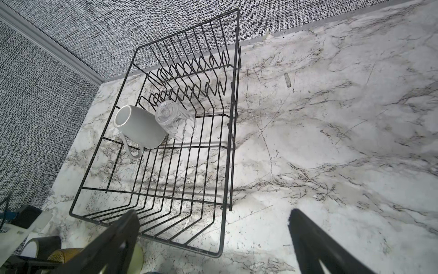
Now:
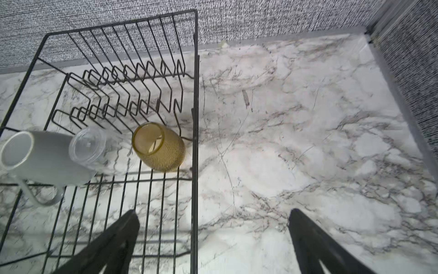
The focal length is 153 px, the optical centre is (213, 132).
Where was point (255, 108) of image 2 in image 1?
[297, 89]
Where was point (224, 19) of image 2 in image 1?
[268, 12]
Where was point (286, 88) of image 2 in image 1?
[333, 67]
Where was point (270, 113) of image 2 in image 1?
[313, 92]
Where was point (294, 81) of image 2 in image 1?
[343, 59]
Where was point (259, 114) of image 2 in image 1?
[301, 94]
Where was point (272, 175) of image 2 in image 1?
[312, 149]
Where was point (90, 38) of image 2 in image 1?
[163, 48]
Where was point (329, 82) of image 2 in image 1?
[391, 55]
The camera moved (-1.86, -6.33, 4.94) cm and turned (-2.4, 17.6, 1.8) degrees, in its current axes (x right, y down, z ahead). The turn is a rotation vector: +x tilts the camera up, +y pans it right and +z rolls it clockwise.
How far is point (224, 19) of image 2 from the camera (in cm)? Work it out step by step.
Same point in image 1: (268, 12)
Lens distortion: small, but non-square pixels can throw off triangulation
Estimated depth ≈ 38.7 cm
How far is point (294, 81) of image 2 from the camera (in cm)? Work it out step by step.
Same point in image 1: (343, 59)
Lens distortion: small, but non-square pixels can throw off triangulation
Estimated depth ≈ 35.7 cm
